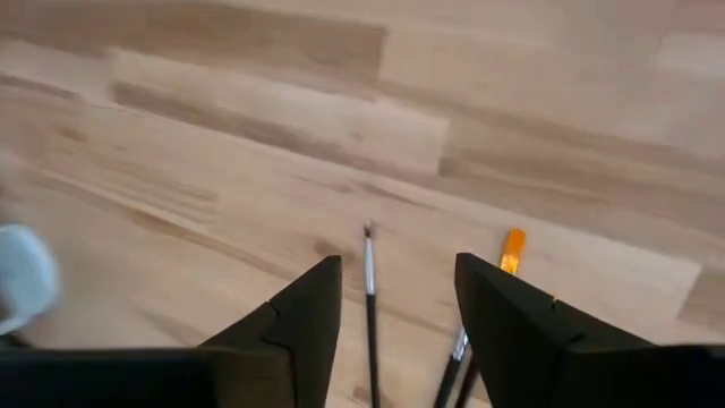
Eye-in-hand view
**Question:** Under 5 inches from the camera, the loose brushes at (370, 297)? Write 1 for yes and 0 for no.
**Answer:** 0

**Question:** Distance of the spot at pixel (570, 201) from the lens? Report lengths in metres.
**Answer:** About 0.203 metres.

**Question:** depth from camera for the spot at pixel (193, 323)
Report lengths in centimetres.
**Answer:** About 34.6 centimetres from the camera.

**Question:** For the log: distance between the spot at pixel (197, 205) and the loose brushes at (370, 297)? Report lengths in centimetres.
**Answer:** Looks like 16.8 centimetres.

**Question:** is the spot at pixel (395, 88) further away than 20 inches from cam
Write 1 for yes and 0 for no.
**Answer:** 0

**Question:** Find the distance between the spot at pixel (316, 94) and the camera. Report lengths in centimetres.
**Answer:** About 24.7 centimetres from the camera.

